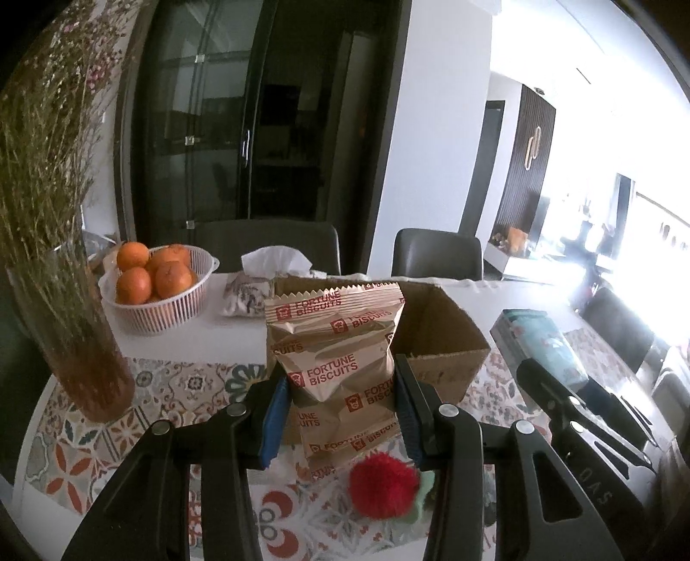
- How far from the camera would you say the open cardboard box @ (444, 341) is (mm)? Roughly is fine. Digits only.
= 348
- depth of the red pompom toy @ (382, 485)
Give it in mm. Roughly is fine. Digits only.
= 204
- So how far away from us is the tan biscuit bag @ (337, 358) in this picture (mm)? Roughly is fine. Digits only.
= 101
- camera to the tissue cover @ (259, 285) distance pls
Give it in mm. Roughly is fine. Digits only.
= 481
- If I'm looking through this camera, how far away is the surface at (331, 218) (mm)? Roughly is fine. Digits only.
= 1684
